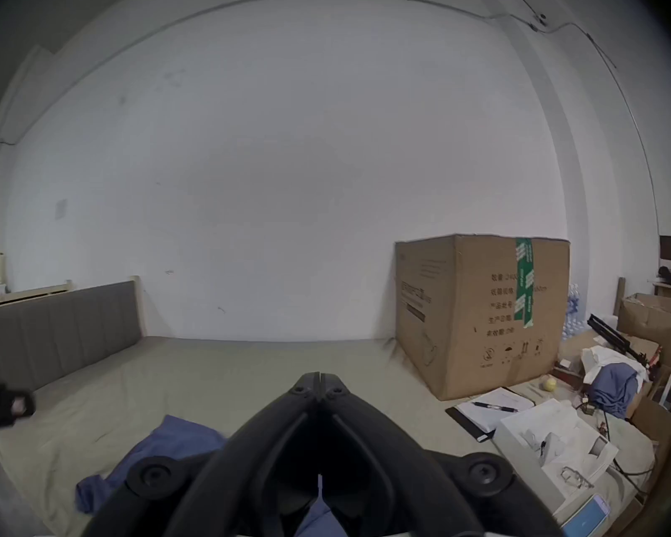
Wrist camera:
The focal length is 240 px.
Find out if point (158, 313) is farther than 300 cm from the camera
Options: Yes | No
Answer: No
